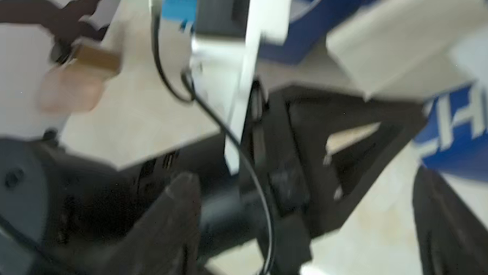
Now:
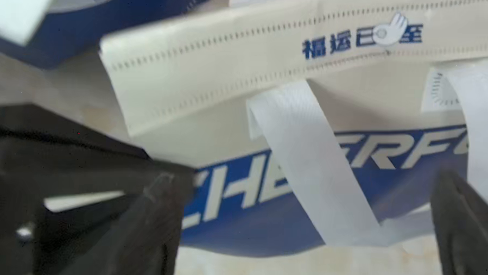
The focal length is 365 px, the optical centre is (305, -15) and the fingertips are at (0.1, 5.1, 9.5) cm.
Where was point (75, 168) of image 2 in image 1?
[339, 115]
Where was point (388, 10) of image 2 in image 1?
out of view
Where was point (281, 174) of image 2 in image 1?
out of view
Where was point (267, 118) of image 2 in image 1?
[472, 59]
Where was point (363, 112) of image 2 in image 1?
out of view
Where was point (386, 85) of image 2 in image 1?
out of view
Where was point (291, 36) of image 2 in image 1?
out of view
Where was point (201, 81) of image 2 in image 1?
[405, 46]
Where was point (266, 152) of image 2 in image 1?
[480, 86]
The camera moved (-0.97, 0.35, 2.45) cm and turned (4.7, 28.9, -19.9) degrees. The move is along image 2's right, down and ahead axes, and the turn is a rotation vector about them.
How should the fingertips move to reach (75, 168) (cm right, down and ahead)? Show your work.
In image 1: (339, 115)
Lens distortion: small, but non-square pixels can throw off triangulation
Estimated depth ≈ 13.5 cm
Right of the camera ≈ -8.5 cm
Down from the camera ≈ 6.3 cm
From the fingertips = (right, down, depth) − fingertips = (-8.5, 6.3, 13.5) − (0.1, 5.1, 9.5) = (-8.6, 1.2, 4.0) cm
Would closing now pinch that exact spot? no
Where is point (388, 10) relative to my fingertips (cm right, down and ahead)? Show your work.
In image 1: out of view, so can't triangulate
Estimated depth ≈ 14.2 cm
Right of the camera = (x − centre x) × depth / focal length = (388 − 305) × 14.2 / 365 = 3.2 cm
Down from the camera = (y − centre y) × depth / focal length = (10 − (-15)) × 14.2 / 365 = 1.0 cm
From the fingertips = (right, down, depth) − fingertips = (3.2, 1.0, 14.2) − (0.1, 5.1, 9.5) = (3.1, -4.1, 4.7) cm
Would closing now pinch that exact spot? no
